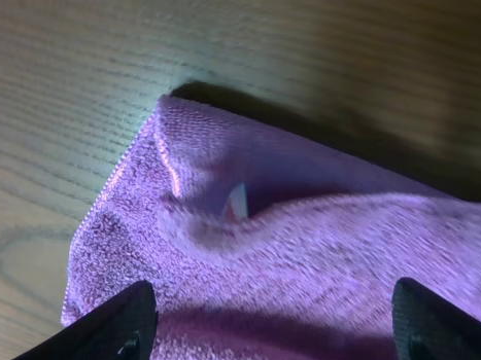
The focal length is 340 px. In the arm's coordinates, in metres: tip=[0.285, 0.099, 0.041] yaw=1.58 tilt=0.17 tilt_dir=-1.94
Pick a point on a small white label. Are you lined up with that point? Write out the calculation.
Small white label: at (238, 201)
Going straight down, the gripper lands at: (286, 229)
Error right in the picture: about -0.020 m
Error up in the picture: about 0.010 m
Picture right, in the arm's axes = (cos(yaw), sin(yaw)) = (cos(1.58), sin(1.58)) = (-0.009, 1.000)
Picture up, in the arm's axes = (-sin(yaw), cos(yaw)) = (-1.000, -0.009)
Move = error right * picture right + error up * picture up = -0.020 * (-0.009, 1.000) + 0.010 * (-1.000, -0.009) = (-0.010, -0.020) m
Goal = tip + move = (0.285, 0.099) + (-0.010, -0.020) = (0.275, 0.079) m
Distance to move = sqrt((-0.010)^2 + (-0.020)^2) = 0.022 m
Lined up (within 0.02 m)? 0.022 >= 0.02, so no
